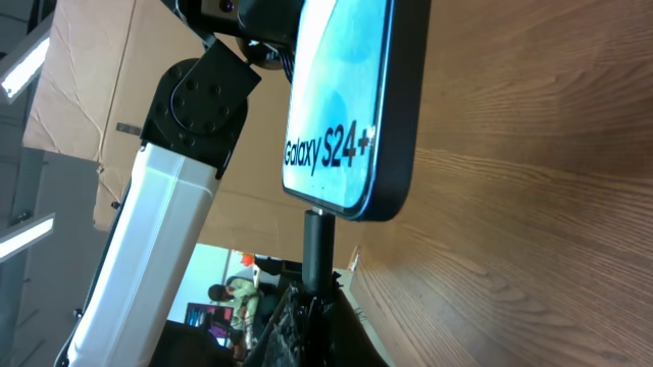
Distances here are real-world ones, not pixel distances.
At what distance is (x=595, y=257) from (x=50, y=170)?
12.840ft

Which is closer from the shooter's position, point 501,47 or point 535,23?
point 535,23

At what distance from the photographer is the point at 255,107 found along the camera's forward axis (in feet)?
2.698

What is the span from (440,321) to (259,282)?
10.330 feet

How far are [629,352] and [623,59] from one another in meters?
0.302

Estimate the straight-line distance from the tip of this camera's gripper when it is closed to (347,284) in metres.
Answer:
0.888

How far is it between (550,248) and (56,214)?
392.3 centimetres

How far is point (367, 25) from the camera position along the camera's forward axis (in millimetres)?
65

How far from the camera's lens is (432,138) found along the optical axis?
69.8 centimetres

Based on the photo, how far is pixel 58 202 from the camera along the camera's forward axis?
3.106 m

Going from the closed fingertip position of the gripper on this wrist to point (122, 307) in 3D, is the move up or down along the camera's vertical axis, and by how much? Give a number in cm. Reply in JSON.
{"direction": "down", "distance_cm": 5.8}

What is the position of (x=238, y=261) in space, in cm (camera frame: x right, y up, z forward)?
(-93.2, -86.9, 361.0)

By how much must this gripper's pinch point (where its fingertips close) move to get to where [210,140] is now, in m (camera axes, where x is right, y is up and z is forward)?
(-0.076, 0.063, 0.130)

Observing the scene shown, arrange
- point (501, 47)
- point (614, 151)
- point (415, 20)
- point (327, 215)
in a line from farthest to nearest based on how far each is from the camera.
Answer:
point (501, 47), point (614, 151), point (327, 215), point (415, 20)

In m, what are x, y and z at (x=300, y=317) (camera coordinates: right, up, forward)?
(-0.005, -0.029, 0.071)

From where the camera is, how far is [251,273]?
11.747ft

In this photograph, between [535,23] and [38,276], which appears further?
[38,276]

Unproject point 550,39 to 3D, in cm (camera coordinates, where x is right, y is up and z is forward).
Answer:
(31.9, 20.1, 46.1)

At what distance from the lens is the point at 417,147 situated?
74.6cm

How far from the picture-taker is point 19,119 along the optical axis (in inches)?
109.69

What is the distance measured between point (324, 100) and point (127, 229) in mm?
212

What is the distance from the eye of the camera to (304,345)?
61 mm

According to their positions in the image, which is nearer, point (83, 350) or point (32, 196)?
point (83, 350)

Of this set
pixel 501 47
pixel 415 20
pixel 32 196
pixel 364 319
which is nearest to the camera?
pixel 415 20

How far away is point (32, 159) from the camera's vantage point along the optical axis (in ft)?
9.479

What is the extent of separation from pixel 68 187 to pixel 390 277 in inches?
137.22

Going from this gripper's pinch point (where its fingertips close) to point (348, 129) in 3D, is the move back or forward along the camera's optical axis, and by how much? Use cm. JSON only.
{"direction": "back", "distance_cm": 2.7}
